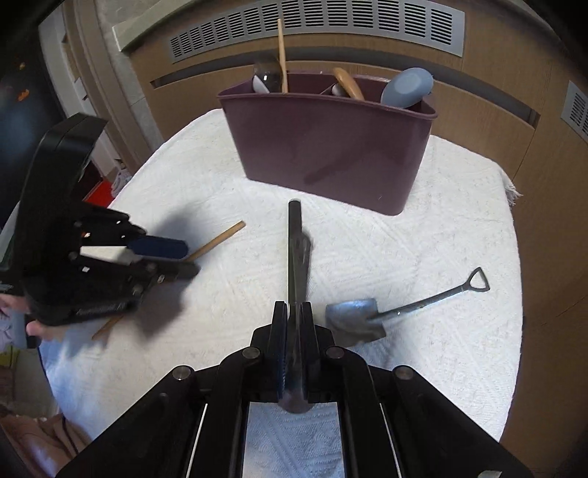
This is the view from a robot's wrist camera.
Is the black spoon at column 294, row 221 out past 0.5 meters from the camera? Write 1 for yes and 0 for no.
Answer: 0
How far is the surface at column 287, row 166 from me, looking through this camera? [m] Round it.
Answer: It's roughly 0.20 meters from the lens.
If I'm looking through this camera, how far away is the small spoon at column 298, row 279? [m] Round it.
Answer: The depth is 0.16 meters.
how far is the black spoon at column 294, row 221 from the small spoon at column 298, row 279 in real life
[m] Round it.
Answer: Around 0.06 meters, point to point.
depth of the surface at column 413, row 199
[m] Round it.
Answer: Estimated at 0.20 meters.
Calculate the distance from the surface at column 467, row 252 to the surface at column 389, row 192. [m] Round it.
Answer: Around 0.09 meters.
